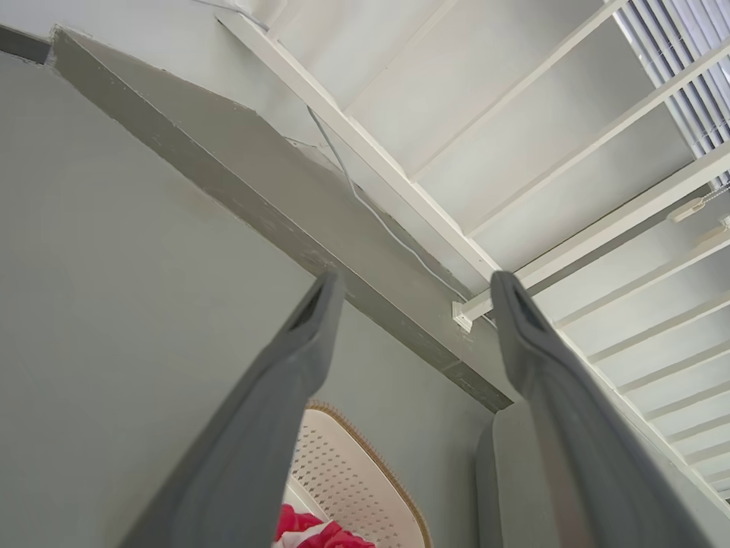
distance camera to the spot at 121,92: 0.67 meters.
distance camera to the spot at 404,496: 0.51 meters.
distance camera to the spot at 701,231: 0.91 meters.
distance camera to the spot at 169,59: 0.73 meters.
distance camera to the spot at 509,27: 0.79 meters.
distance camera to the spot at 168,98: 0.71 meters.
